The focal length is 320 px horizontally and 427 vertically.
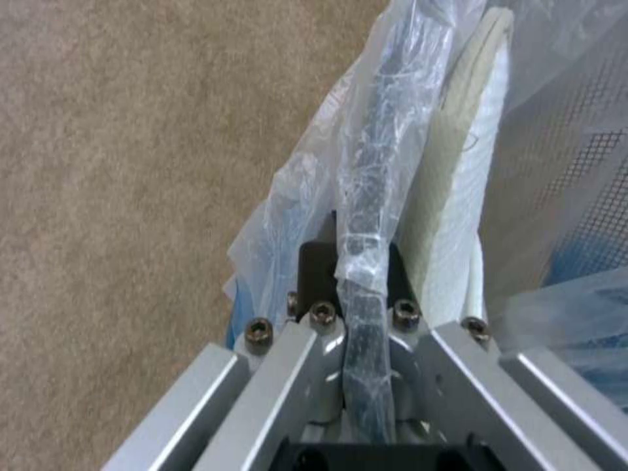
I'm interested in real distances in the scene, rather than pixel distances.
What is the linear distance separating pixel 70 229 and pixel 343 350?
0.35 metres

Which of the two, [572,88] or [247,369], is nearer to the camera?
[247,369]

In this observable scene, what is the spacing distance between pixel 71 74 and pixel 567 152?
481mm

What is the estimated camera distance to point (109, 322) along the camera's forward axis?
317 mm

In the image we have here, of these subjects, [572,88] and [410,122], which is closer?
[410,122]

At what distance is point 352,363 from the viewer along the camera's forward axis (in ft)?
0.32

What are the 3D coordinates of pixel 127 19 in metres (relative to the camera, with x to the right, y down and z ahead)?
(-0.234, -0.205, 0.395)

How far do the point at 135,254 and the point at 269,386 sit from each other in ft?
1.04

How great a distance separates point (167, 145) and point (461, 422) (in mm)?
372

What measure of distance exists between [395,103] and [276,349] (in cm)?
7.1

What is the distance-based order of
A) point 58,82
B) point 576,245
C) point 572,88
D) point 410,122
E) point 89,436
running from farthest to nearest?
point 58,82
point 89,436
point 576,245
point 572,88
point 410,122

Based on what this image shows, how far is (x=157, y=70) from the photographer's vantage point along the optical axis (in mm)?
385

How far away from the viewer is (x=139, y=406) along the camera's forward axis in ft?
1.00

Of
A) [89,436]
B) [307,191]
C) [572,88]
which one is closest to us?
[307,191]

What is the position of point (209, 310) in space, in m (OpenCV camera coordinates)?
(-0.110, 0.056, 0.333)

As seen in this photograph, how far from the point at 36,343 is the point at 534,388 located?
15.61 inches

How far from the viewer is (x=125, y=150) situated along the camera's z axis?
35.7cm

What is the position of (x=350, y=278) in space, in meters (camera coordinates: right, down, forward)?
(0.011, 0.009, 0.099)

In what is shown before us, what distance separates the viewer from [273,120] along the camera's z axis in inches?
15.45

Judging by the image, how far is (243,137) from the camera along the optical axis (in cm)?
38.2

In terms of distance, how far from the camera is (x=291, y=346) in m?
0.08

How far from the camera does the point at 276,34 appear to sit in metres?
0.42

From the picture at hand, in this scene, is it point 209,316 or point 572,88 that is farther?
point 209,316
